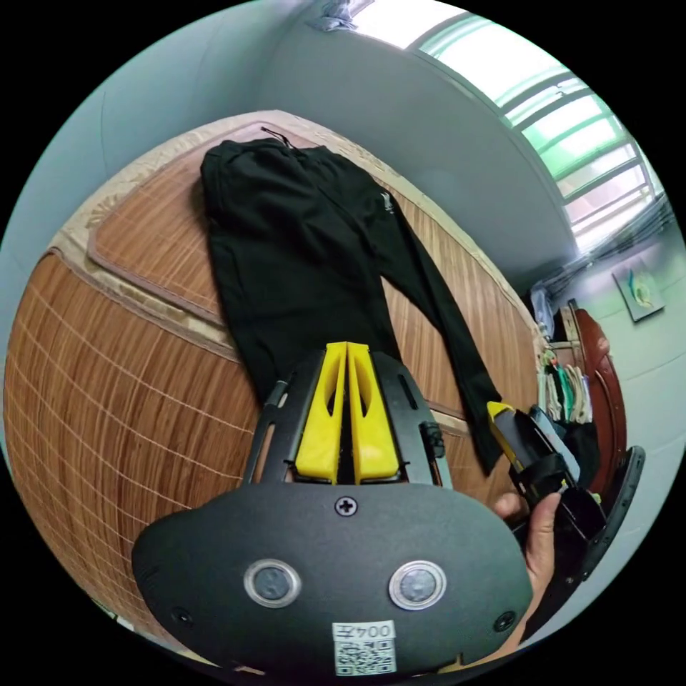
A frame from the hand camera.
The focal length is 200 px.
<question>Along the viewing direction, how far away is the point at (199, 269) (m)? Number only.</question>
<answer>0.230</answer>
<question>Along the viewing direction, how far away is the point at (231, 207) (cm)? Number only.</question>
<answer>24.3</answer>
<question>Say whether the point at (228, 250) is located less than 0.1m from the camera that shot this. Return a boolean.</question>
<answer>false</answer>
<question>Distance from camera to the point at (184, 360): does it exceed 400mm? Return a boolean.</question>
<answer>false</answer>
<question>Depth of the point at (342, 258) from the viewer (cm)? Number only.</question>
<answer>32.6</answer>
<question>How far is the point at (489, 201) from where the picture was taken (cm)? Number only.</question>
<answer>97.1</answer>
